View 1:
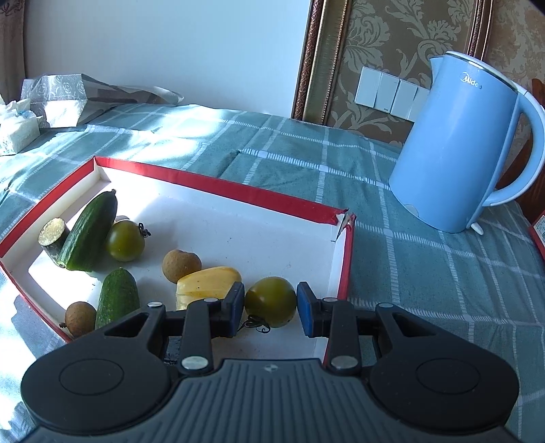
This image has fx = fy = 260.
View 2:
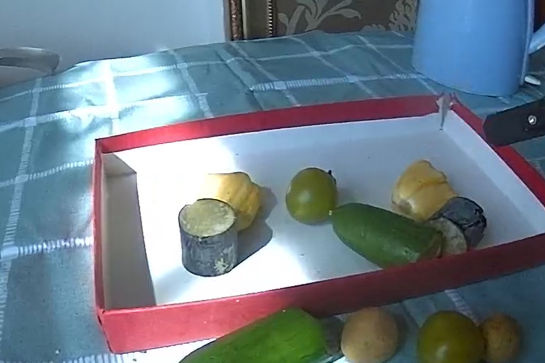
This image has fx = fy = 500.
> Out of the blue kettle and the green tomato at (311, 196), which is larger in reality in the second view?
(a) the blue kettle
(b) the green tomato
a
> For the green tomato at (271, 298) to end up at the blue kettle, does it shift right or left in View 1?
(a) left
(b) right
b
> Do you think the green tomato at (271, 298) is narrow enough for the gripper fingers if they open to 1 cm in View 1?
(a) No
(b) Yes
a
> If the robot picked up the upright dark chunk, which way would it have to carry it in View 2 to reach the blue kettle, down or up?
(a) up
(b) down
a
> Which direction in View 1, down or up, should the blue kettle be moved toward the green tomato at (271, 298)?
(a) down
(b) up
a
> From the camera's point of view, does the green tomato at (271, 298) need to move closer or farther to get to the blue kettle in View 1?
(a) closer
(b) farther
b
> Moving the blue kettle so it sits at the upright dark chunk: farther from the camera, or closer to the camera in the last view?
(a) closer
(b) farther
a
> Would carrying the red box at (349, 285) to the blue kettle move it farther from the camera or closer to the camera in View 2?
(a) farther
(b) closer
a
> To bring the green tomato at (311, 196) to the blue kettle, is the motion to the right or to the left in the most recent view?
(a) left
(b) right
b
